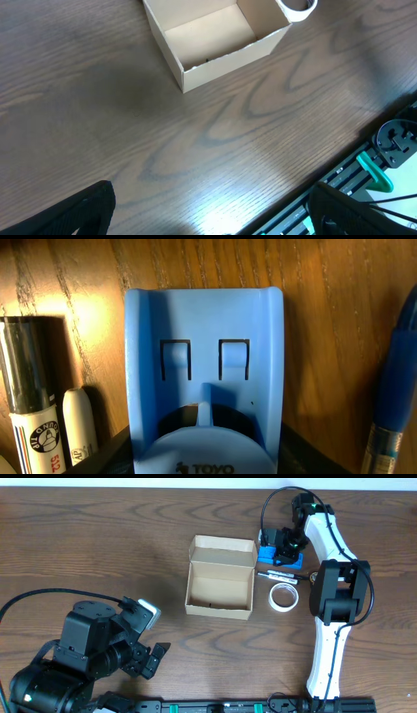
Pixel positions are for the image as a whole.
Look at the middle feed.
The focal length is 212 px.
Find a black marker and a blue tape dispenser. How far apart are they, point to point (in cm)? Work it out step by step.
Black marker: pixel (29, 389), depth ≈ 8.3 cm
Blue tape dispenser: pixel (205, 317), depth ≈ 7.4 cm
Gap in the image plane ≈ 7.5 cm
Depth gap = 8.3 − 7.4 = 0.9 cm
Distance = √(gap in the image plane² + depth gap²) = √(7.5² + 0.9²) = 7.6 cm
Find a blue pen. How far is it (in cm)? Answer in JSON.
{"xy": [393, 401], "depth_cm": 8.3}
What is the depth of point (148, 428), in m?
0.071
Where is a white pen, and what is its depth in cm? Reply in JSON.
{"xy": [79, 425], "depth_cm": 9.0}
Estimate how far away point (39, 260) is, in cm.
8.4
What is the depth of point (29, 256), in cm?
8.4
